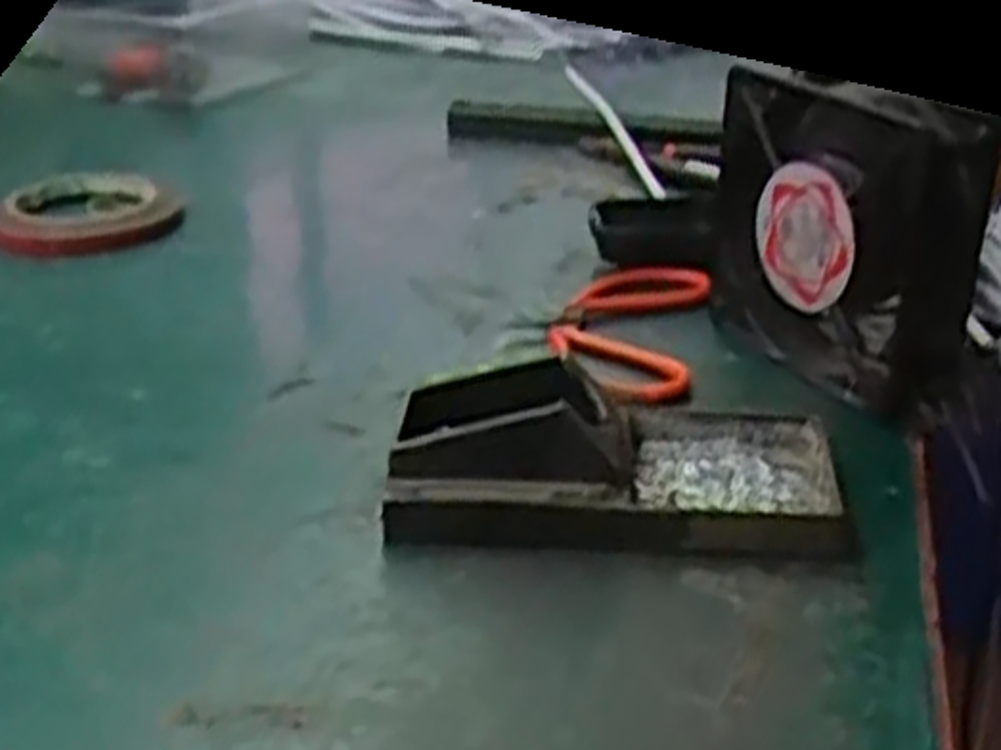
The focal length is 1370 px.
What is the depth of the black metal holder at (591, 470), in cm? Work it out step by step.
Opposite edges: (388, 453), (836, 470)
Physical span ≈ 16.0 cm
Span in pixels = √((836 - 388)² + (470 - 453)²) = 448 px
Distance from the camera = focal length × physical span / span in pixels = 1370 × 16.0 / 448 = 48.9 cm
